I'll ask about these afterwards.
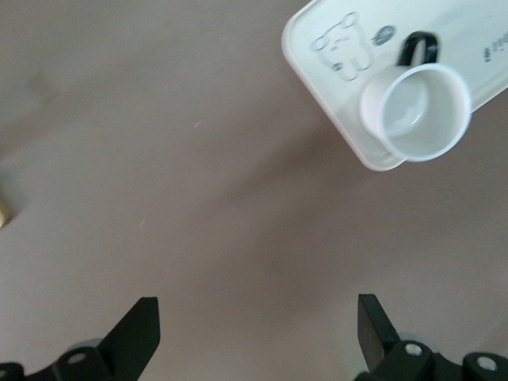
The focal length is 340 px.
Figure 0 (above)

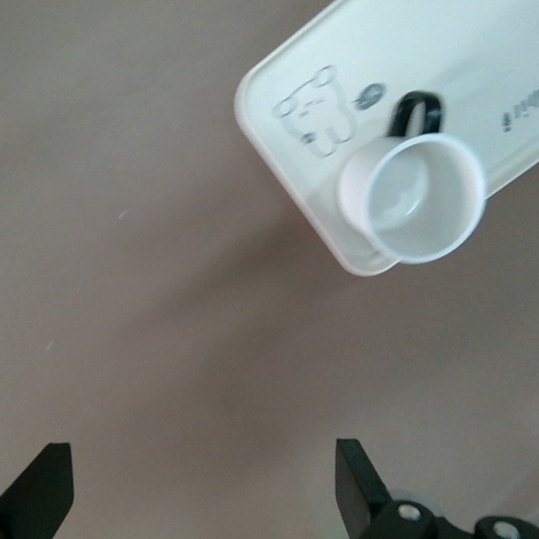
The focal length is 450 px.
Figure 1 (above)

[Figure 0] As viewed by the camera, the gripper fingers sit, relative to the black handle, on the left.
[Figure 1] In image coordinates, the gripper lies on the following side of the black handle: left.
